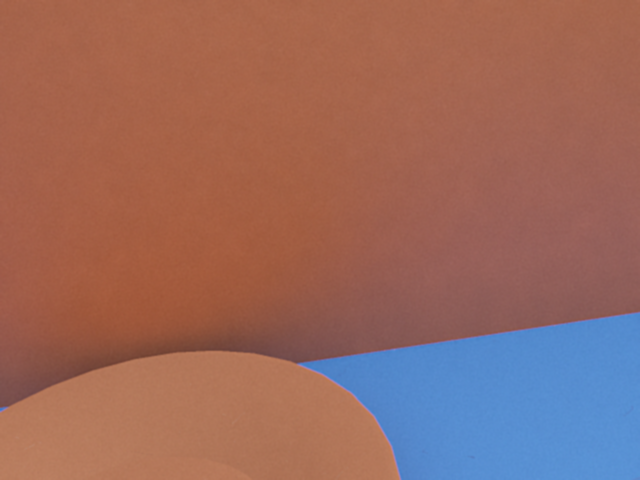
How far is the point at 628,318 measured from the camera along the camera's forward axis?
1.381 feet

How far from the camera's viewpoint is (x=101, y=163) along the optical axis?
403 millimetres

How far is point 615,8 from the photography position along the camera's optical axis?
362 millimetres

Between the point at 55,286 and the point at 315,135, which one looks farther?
the point at 55,286

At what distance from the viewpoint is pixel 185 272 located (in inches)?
16.73

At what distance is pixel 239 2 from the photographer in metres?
0.369

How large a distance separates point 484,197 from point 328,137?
0.057 m

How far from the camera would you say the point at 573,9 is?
363 mm

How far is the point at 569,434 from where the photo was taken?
0.378 metres

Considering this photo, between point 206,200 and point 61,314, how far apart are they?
7.7 centimetres

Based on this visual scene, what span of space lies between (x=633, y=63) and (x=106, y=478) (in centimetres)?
22.5

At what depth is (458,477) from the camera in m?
0.374

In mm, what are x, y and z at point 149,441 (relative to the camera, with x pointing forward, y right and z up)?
(414, -60, -71)

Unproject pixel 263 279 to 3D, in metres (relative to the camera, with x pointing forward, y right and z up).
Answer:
(0.424, -0.020, -0.014)

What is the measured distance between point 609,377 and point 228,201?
143mm

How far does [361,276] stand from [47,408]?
124 millimetres

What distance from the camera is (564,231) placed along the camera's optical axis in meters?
0.406

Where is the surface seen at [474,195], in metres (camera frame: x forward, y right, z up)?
(0.401, 0.053, 0.015)

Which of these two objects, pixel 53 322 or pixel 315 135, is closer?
pixel 315 135

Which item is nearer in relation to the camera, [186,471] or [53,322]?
[186,471]

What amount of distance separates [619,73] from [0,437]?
0.248 m
